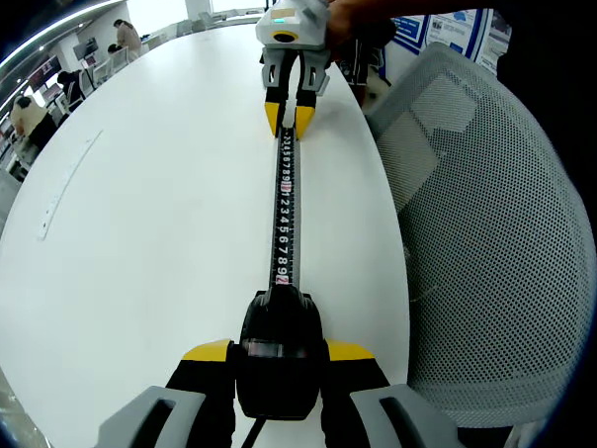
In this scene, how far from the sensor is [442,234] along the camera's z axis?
0.652 ft

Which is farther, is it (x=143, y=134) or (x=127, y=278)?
(x=143, y=134)

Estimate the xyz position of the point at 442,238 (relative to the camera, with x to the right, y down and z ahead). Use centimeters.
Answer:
(16.4, 1.4, 19.8)

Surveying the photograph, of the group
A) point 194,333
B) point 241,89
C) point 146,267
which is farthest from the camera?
point 241,89

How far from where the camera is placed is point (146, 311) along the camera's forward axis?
0.159m

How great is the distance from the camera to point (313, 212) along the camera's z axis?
21.4 cm

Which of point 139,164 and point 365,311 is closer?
point 365,311

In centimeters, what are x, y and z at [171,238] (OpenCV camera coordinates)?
(-13.7, 1.4, 19.6)

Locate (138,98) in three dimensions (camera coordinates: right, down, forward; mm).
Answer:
(-454, -380, 394)

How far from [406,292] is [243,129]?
293 millimetres

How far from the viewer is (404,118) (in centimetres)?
26.6

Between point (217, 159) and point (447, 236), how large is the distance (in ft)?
0.957

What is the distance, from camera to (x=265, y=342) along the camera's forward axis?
85 millimetres

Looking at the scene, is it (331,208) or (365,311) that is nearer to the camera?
(365,311)

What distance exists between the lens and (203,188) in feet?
0.742

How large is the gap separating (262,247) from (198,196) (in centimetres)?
10.1

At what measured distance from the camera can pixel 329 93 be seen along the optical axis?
0.334 meters

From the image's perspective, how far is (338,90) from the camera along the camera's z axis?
343 millimetres

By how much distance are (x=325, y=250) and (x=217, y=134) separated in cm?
22.5

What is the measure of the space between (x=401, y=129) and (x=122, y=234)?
1.371 ft

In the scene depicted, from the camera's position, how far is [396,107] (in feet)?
0.900

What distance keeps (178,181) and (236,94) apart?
22.1 cm

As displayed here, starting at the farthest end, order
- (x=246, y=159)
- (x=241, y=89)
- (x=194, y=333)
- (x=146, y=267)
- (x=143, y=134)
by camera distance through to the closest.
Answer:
(x=241, y=89)
(x=143, y=134)
(x=246, y=159)
(x=146, y=267)
(x=194, y=333)
